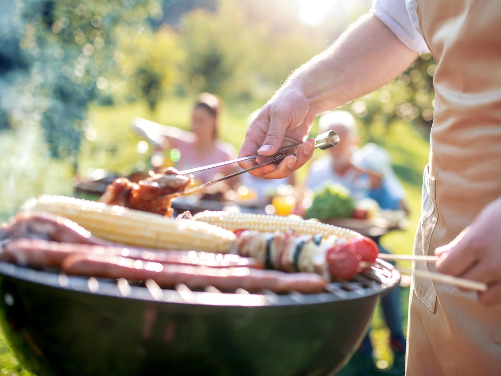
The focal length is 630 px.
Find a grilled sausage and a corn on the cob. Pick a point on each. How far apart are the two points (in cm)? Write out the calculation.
Grilled sausage: pixel (192, 274), depth ≈ 52.9 cm
Corn on the cob: pixel (135, 225), depth ≈ 60.8 cm
Gap in the image plane ≈ 8.2 cm
Depth gap = 60.8 − 52.9 = 7.9 cm
Total distance = √(gap in the image plane² + depth gap²) = √(8.2² + 7.9²) = 11.4 cm
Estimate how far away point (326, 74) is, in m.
0.854
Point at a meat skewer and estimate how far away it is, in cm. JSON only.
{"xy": [308, 252], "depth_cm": 60.4}
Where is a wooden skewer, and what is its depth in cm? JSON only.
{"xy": [439, 277], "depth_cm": 53.7}
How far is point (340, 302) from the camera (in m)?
0.522
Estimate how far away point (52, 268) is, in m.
0.536
